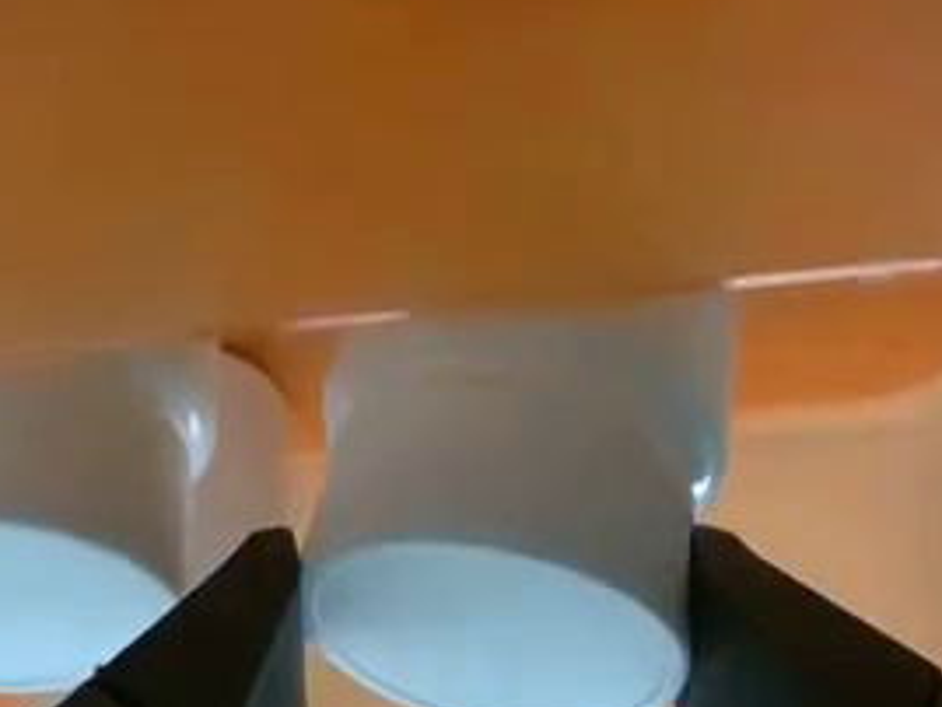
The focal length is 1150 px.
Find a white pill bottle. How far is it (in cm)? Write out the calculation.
Pixel: (513, 509)
Edge pixels: (326, 474), (690, 526)
Size in pixels = √((690 − 326)² + (526 − 474)²) = 368 px
Physical size ≈ 3.2 cm
Depth = focal length × physical size / size in pixels = 1150 × 3.2 / 368 = 10.0 cm
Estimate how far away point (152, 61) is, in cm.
10.9
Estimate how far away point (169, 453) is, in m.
0.107
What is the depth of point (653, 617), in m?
0.093
